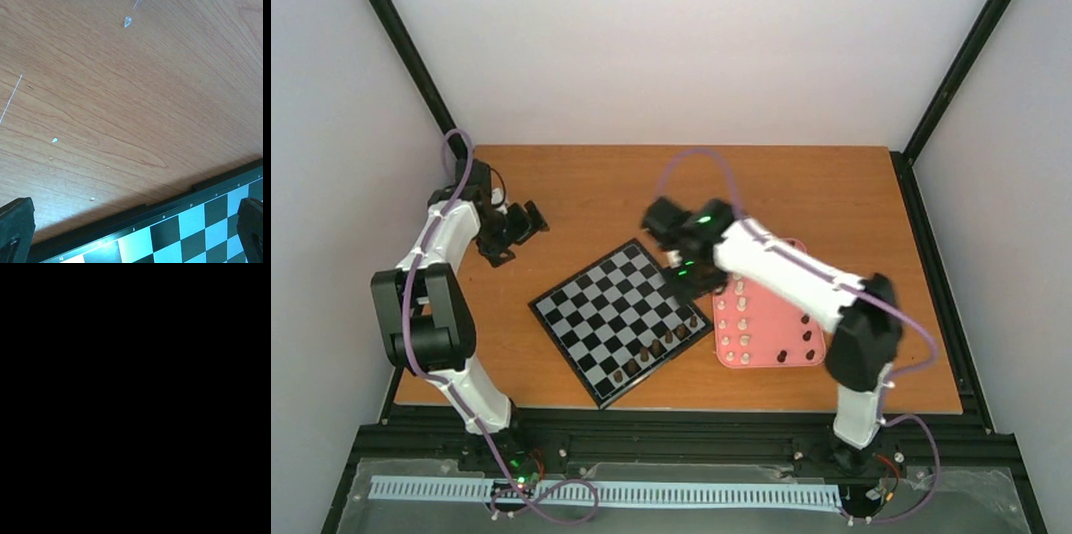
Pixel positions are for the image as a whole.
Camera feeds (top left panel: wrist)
**Question:** depth of the wooden table located at (125, 80)
Options: 10.2 centimetres | 32.2 centimetres | 5.7 centimetres | 18.1 centimetres
**Answer:** 18.1 centimetres

**Question:** From the camera's point of view, how much farther is the point at (26, 52) than the point at (16, 202)?
Options: 29.0 centimetres | 17.7 centimetres | 6.6 centimetres | 10.8 centimetres
**Answer:** 6.6 centimetres

**Question:** I'd like to know the distance between the board located at (127, 226) and the wooden table located at (125, 80).
Options: 4.2 centimetres | 7.3 centimetres | 12.7 centimetres | 2.4 centimetres
**Answer:** 12.7 centimetres

**Question:** between the board located at (127, 226) and the point at (60, 86) which is further from camera
Options: the point at (60, 86) | the board located at (127, 226)
**Answer:** the board located at (127, 226)

**Question:** Determine the distance from the point at (162, 50) to the point at (21, 103).
Options: 6.2 centimetres | 11.9 centimetres | 22.8 centimetres | 3.2 centimetres
**Answer:** 11.9 centimetres

